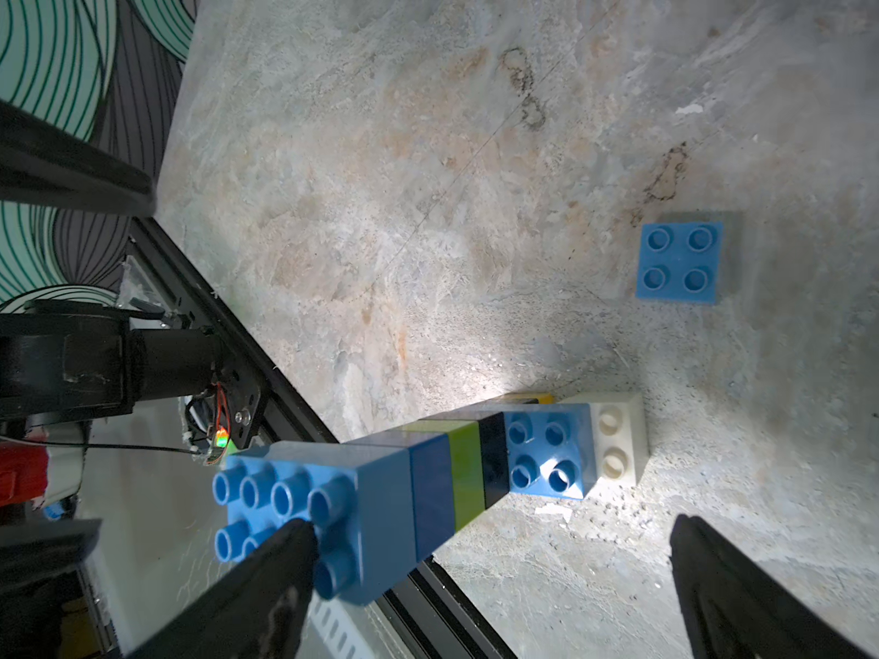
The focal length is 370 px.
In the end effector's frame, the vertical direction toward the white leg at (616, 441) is down.
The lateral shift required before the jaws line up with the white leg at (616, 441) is 5.4 cm to the right.
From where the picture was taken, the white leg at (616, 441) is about 15.9 cm away.
